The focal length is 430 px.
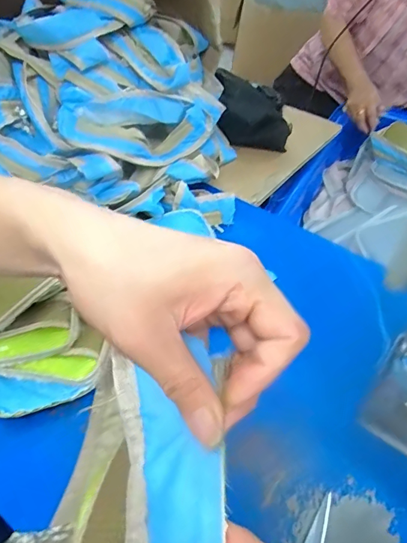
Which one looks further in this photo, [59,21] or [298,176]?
[298,176]

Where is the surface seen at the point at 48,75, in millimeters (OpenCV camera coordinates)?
(-245, -310, 684)

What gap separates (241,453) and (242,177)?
1.743 ft

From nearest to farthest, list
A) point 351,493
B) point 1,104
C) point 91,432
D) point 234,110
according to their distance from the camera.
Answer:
point 91,432 → point 351,493 → point 1,104 → point 234,110

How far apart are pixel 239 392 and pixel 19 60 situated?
0.668 metres

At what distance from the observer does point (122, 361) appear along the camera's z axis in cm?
22.9

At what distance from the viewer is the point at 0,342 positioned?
19.94 inches

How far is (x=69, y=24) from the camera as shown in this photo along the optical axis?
671 mm

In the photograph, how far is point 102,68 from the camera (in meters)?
0.691

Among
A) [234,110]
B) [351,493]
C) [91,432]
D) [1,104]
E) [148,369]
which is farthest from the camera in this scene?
[234,110]

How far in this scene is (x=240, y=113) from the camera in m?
0.896

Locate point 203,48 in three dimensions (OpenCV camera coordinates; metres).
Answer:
(-0.001, -0.446, 0.862)

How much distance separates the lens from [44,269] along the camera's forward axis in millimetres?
225

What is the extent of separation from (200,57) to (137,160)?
1.113ft

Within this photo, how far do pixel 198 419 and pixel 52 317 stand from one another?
36.7 centimetres

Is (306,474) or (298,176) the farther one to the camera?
(298,176)

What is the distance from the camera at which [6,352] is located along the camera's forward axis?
19.72 inches

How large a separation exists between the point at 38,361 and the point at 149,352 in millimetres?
348

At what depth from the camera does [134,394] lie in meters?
0.223

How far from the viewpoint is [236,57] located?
220.3 cm

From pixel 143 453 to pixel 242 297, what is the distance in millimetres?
94

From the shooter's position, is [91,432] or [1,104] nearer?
[91,432]

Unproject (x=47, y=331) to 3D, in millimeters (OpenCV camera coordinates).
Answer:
(-186, 72, 513)
